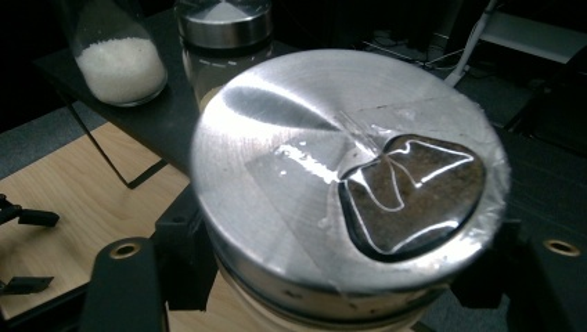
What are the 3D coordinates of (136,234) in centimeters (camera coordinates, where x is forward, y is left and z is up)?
(41.6, 21.8, -9.5)

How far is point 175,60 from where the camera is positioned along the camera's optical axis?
12.91 inches

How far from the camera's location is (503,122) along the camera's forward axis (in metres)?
1.609

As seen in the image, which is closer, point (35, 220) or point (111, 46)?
point (111, 46)

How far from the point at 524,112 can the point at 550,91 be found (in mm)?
97

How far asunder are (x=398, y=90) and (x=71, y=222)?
501mm

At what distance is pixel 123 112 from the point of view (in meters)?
0.266

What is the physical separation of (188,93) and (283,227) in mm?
265

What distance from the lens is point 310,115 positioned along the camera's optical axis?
0.073 m

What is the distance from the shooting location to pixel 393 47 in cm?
210.4

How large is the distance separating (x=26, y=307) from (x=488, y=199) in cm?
48.6

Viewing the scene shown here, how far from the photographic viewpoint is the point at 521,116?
3.371ft

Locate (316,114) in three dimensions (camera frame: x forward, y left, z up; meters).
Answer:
(0.073, -0.006, 0.013)

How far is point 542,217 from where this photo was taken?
0.213 m

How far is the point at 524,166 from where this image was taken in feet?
0.804

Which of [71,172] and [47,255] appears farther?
[71,172]

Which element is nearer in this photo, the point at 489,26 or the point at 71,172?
the point at 71,172

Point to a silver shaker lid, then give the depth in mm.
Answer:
(346,172), 65 mm
